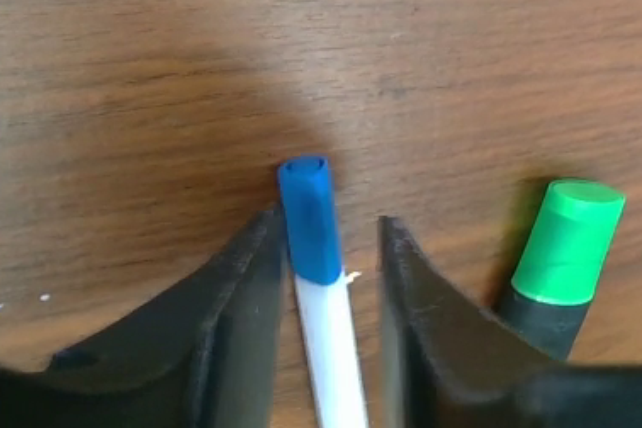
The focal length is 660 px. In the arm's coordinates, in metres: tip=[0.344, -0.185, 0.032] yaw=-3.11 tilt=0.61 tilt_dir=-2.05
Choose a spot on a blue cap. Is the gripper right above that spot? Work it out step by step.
Blue cap: pixel (308, 214)
Going straight down, the gripper lands at: (318, 213)
Gap right in the picture ≈ -0.002 m
Gap up in the picture ≈ -0.001 m
Picture right, in the arm's axes = (cos(yaw), sin(yaw)) = (cos(-3.11), sin(-3.11)) = (-1.000, -0.032)
Picture up, in the arm's axes = (-sin(yaw), cos(yaw)) = (0.032, -1.000)
Move = gap right × picture right + gap up × picture up = -0.002 × (-1.000, -0.032) + (-0.001) × (0.032, -1.000) = (0.002, 0.001) m
Goal = tip + move = (0.344, -0.185) + (0.002, 0.001) = (0.346, -0.184) m
Length of the move = √(0.002² + 0.001²) = 0.002 m
Lined up (within 0.02 m)? 0.002 < 0.02, so yes
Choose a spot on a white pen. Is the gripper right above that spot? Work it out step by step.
White pen: pixel (342, 422)
Going straight down, the gripper lands at: (318, 213)
Gap right in the picture ≈ 0.008 m
Gap up in the picture ≈ -0.068 m
Picture right, in the arm's axes = (cos(yaw), sin(yaw)) = (cos(-3.11), sin(-3.11)) = (-1.000, -0.032)
Picture up, in the arm's axes = (-sin(yaw), cos(yaw)) = (0.032, -1.000)
Move = gap right × picture right + gap up × picture up = 0.008 × (-1.000, -0.032) + (-0.068) × (0.032, -1.000) = (-0.010, 0.068) m
Goal = tip + move = (0.344, -0.185) + (-0.010, 0.068) = (0.334, -0.117) m
Length of the move = √((-0.010)² + 0.068²) = 0.069 m
Lined up (within 0.02 m)? 0.069 ≥ 0.02, so no
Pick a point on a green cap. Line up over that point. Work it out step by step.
Green cap: pixel (568, 238)
Going straight down, the gripper lands at: (318, 213)
Gap right in the picture ≈ 0.069 m
Gap up in the picture ≈ -0.016 m
Picture right, in the arm's axes = (cos(yaw), sin(yaw)) = (cos(-3.11), sin(-3.11)) = (-1.000, -0.032)
Picture up, in the arm's axes = (-sin(yaw), cos(yaw)) = (0.032, -1.000)
Move = gap right × picture right + gap up × picture up = 0.069 × (-1.000, -0.032) + (-0.016) × (0.032, -1.000) = (-0.070, 0.014) m
Goal = tip + move = (0.344, -0.185) + (-0.070, 0.014) = (0.274, -0.171) m
Length of the move = √((-0.070)² + 0.014²) = 0.071 m
Lined up before moving (within 0.02 m)? 0.071 ≥ 0.02, so no
